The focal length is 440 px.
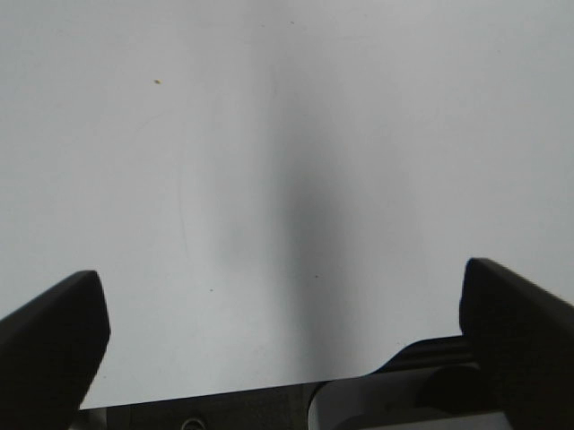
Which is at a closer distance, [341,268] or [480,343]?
[480,343]

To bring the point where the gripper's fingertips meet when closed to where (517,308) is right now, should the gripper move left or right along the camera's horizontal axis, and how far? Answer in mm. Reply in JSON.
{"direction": "right", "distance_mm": 50}

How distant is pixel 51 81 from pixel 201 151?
0.466ft

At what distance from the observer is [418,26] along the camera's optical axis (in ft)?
1.306

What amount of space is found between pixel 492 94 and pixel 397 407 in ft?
0.937

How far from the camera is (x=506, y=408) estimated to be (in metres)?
0.103

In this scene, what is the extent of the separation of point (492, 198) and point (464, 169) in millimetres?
35

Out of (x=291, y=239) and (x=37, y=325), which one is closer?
(x=37, y=325)

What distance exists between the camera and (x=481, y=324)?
0.112 metres

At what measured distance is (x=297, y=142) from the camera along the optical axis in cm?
39.0

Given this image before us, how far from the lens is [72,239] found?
381mm

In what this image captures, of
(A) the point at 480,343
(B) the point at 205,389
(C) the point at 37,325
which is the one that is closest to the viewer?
(C) the point at 37,325

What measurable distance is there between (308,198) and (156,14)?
20.9cm

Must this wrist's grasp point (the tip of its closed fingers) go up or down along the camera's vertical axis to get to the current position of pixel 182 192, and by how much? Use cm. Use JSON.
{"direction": "up", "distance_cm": 3.4}

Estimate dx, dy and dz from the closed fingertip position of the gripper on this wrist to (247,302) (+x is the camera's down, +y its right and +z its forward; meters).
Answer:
(0.061, -0.032, 0.261)

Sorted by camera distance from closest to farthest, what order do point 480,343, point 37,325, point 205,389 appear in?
1. point 37,325
2. point 480,343
3. point 205,389

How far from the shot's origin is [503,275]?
0.106 m

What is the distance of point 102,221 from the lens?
382 mm

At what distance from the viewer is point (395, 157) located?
0.392 meters

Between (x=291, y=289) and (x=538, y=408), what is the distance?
0.299m

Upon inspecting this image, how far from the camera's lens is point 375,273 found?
0.386 m

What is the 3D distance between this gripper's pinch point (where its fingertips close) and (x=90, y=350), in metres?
0.050

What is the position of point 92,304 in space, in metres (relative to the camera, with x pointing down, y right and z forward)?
(0.027, -0.049, 0.112)

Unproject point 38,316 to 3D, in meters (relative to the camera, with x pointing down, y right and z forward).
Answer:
(0.025, -0.051, 0.092)

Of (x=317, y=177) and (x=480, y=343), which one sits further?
(x=317, y=177)

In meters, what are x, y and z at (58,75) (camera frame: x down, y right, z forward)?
(-0.104, -0.196, 0.387)

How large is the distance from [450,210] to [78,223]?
0.323 metres
